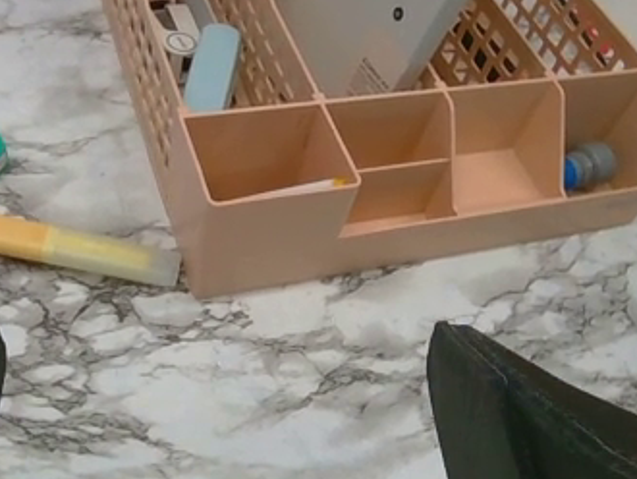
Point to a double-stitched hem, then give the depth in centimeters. Not in view.
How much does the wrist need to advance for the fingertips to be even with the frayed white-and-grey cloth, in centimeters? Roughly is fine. Not in frame.
